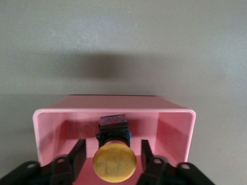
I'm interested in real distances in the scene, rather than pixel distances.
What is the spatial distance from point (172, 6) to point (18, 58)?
19.5 centimetres

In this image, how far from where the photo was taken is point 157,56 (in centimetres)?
19.5

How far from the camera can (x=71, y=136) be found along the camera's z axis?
204mm

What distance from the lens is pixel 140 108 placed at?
0.465 feet

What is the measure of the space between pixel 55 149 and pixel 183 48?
19.9 centimetres

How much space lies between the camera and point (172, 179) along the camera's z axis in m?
0.102

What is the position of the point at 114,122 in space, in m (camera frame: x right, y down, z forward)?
(-0.012, 0.036, 0.180)

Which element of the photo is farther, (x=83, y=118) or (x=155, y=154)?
(x=155, y=154)

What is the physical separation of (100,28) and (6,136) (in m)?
0.184

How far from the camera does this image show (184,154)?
158mm

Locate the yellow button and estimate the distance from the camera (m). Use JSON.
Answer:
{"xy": [114, 163], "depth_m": 0.128}

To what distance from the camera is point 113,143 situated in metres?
0.132

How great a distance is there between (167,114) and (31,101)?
173mm

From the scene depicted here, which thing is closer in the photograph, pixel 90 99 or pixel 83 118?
pixel 90 99

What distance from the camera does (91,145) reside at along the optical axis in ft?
0.694

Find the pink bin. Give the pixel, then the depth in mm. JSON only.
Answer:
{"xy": [175, 127], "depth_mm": 174}

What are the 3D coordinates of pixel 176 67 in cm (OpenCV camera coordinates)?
(7.1, -3.5, 20.3)

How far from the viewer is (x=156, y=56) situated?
0.640 ft
